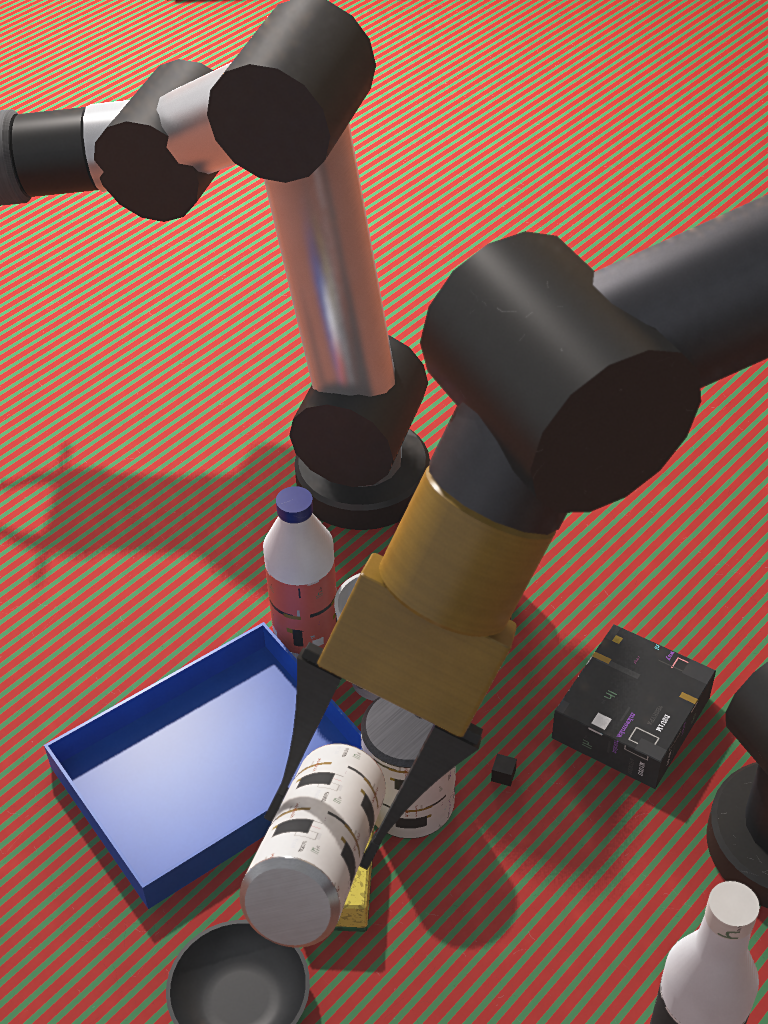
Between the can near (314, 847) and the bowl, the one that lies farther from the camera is the bowl.
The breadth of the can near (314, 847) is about 5.1 cm.
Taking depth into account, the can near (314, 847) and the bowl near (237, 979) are 39.4 cm apart.
